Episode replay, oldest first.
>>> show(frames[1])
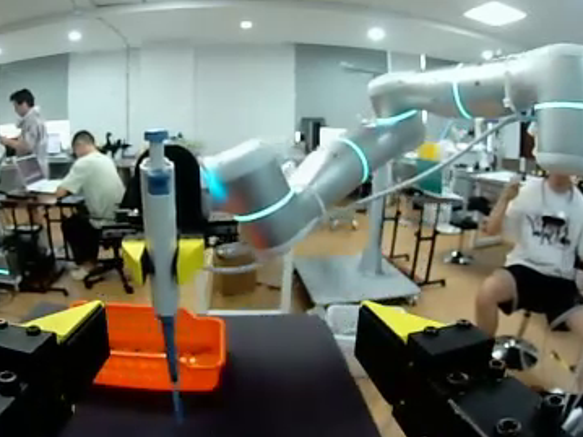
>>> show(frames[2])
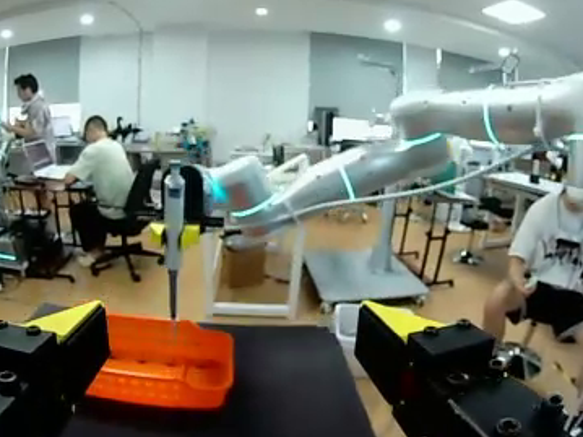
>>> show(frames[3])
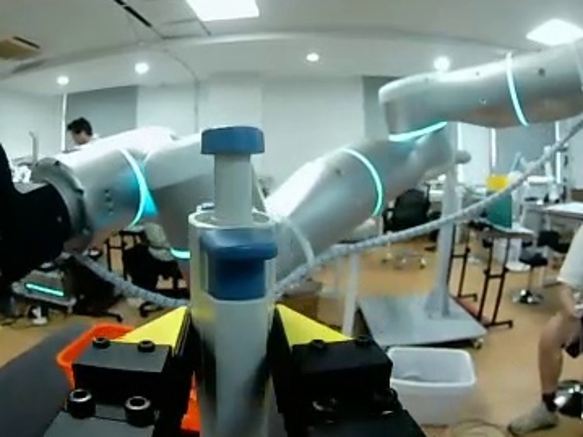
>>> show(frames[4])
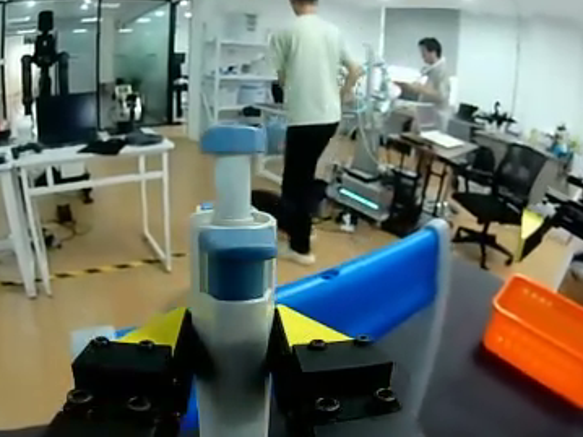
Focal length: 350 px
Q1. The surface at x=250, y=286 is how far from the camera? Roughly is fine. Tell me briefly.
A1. About 0.1m.

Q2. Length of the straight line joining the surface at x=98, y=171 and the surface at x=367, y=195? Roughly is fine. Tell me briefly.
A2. Just about 2.6m.

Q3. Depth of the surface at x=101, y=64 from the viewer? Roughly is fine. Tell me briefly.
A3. About 4.5m.

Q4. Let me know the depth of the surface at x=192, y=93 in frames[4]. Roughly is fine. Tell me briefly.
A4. 4.6m or so.

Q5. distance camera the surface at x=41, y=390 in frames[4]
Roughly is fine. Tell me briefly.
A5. Close to 1.0m.

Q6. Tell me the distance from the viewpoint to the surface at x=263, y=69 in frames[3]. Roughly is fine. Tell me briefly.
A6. 4.7m from the camera.

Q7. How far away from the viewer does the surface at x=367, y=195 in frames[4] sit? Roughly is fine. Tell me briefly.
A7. 2.7m.

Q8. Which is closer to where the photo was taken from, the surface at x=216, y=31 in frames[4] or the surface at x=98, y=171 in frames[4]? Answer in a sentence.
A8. The surface at x=98, y=171 in frames[4] is closer to the camera.

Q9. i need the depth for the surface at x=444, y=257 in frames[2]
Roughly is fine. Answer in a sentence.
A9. I'd say 3.1m.

